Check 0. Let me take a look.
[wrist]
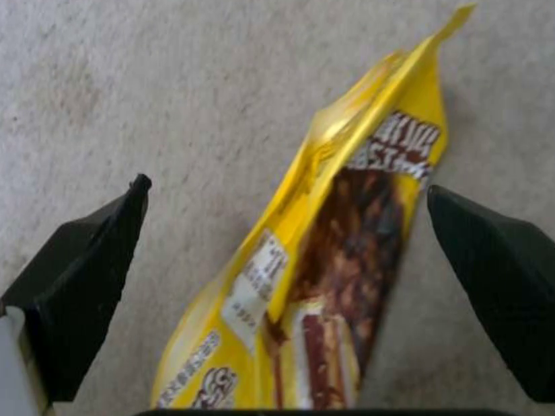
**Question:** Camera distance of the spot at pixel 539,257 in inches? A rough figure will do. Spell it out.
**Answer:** three inches

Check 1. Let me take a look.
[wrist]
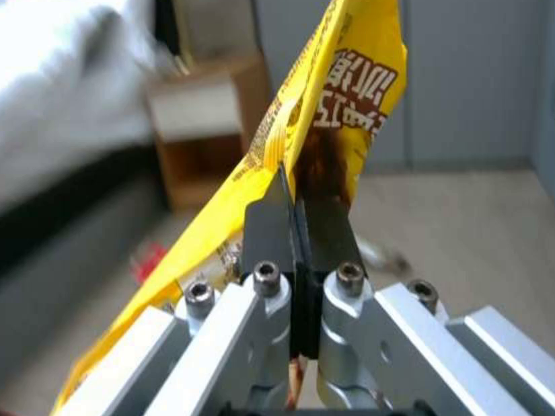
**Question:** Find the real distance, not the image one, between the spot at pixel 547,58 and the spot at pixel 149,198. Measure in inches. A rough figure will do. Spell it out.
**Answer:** fifty-five inches

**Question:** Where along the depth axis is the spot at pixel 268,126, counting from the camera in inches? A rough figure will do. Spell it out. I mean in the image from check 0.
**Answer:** seven inches

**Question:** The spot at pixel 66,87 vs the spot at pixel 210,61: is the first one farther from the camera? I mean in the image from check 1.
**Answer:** nope

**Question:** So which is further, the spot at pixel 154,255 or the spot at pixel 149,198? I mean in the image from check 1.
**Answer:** the spot at pixel 149,198

